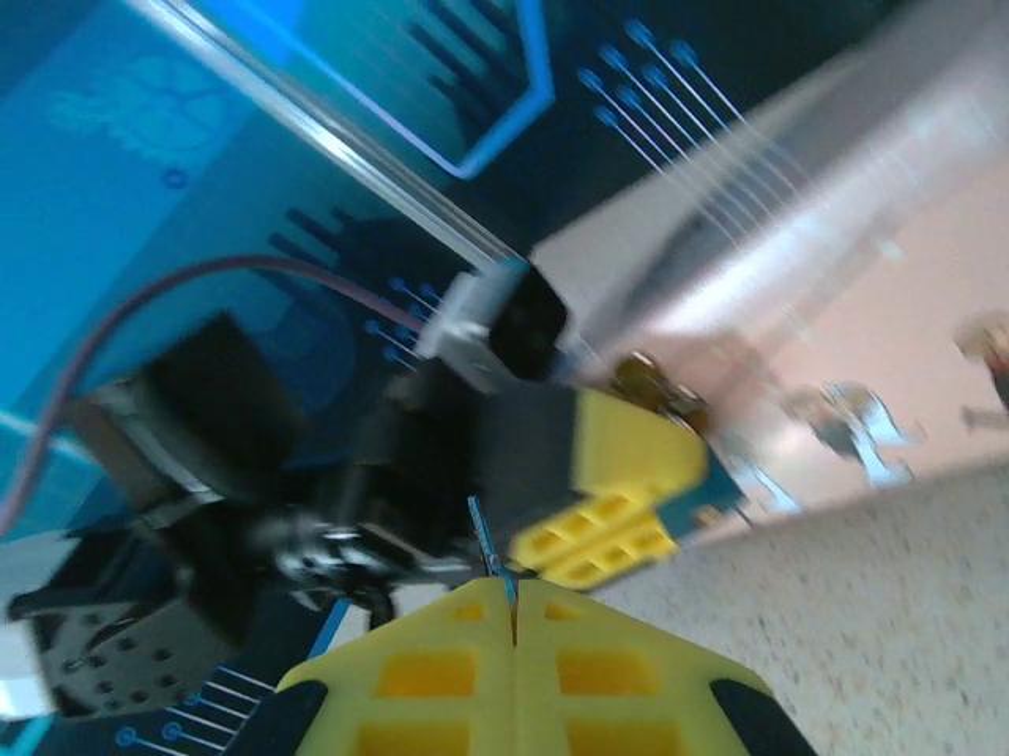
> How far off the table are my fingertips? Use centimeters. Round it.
19 cm
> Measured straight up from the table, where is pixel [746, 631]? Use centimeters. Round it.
0 cm
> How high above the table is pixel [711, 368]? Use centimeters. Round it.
13 cm
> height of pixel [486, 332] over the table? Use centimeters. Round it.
17 cm
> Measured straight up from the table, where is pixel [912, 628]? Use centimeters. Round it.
0 cm
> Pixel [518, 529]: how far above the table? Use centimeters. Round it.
15 cm
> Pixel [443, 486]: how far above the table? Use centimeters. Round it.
17 cm
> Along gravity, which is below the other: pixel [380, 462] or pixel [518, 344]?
pixel [518, 344]
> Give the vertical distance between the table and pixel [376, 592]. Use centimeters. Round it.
16 cm
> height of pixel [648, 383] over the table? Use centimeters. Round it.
13 cm
